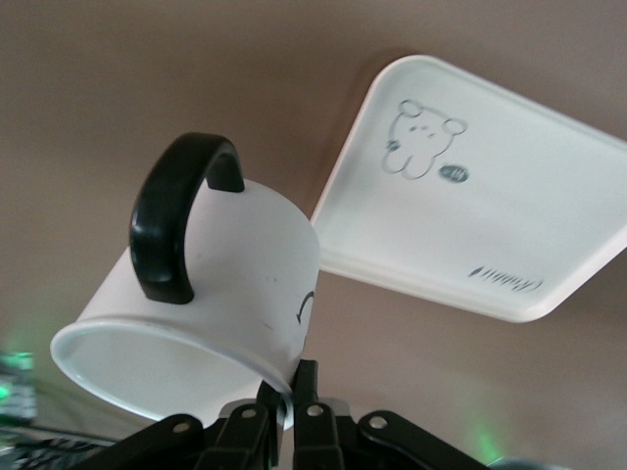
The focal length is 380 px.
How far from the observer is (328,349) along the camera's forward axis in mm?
498

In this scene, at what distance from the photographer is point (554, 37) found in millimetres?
270

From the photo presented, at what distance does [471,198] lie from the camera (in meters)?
0.352

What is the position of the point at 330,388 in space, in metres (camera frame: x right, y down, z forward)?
(0.021, 0.220, 0.558)

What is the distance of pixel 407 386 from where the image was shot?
55.7 cm

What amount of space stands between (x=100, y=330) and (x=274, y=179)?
0.240 m

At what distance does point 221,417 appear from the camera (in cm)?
12.2

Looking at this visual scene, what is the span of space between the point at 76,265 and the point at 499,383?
0.576 metres

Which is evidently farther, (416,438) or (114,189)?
(114,189)

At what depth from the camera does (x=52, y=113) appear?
30.2 cm

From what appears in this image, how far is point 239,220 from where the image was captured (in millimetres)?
152

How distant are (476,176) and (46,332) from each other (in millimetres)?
531

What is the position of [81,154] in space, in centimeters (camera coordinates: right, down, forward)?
(-20.2, -7.3, 32.4)

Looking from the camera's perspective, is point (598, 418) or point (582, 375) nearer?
point (582, 375)

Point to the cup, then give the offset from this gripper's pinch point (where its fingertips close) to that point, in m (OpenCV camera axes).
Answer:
[225, 284], offset (-0.021, -0.047, -0.034)

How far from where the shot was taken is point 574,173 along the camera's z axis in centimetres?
33.6

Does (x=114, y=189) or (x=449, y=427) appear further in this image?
(x=449, y=427)

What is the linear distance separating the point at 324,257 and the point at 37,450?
65.1 cm
